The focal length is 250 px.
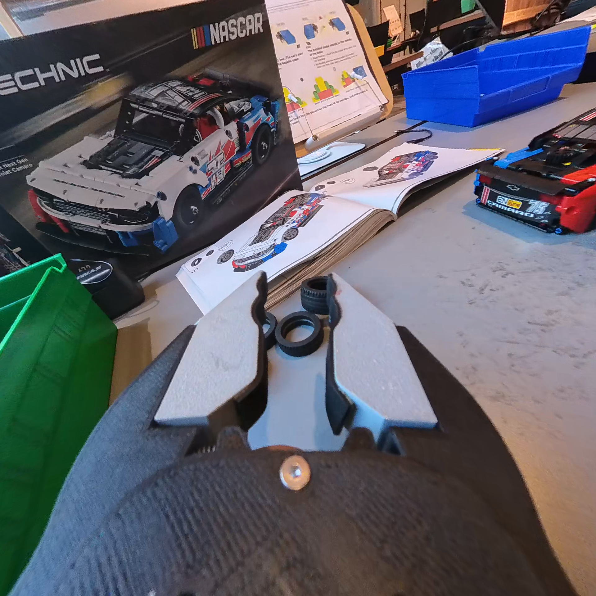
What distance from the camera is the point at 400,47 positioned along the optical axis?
417.9 cm

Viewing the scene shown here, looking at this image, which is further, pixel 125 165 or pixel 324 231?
pixel 125 165

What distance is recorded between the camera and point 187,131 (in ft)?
1.110

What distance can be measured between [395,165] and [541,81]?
0.327 meters

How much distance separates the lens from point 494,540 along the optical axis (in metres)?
0.042

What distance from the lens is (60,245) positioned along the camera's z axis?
330mm

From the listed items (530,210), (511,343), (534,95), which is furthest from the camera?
(534,95)

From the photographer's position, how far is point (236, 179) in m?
0.400

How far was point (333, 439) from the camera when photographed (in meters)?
0.162

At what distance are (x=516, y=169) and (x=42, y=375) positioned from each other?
1.487 feet

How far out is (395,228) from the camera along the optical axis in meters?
0.324

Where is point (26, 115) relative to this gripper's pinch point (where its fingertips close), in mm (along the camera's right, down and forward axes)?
(-285, -177, 111)

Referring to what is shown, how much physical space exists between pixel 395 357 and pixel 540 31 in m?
1.203

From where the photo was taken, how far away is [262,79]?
1.143 ft

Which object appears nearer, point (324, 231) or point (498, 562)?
point (498, 562)

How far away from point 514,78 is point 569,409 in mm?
814

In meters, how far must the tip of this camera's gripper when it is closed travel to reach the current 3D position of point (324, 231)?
0.165

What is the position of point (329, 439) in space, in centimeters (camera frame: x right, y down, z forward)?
(2.1, 9.2, 16.3)

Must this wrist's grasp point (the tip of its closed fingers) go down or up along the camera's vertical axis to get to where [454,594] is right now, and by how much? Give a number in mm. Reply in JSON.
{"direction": "down", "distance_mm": 59}

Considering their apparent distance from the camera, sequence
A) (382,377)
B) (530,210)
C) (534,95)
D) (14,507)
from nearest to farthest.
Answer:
(382,377)
(14,507)
(530,210)
(534,95)

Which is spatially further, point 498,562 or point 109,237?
point 109,237

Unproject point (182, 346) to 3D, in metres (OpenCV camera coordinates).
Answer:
(-0.039, 0.016, 0.084)

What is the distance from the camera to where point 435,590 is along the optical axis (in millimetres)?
37

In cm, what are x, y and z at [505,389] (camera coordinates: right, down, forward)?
(13.1, 5.8, 15.7)

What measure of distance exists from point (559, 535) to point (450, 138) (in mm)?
623

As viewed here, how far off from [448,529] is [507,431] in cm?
14.1

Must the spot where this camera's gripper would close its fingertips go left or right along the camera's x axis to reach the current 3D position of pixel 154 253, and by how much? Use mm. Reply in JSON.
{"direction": "left", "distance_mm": 225}
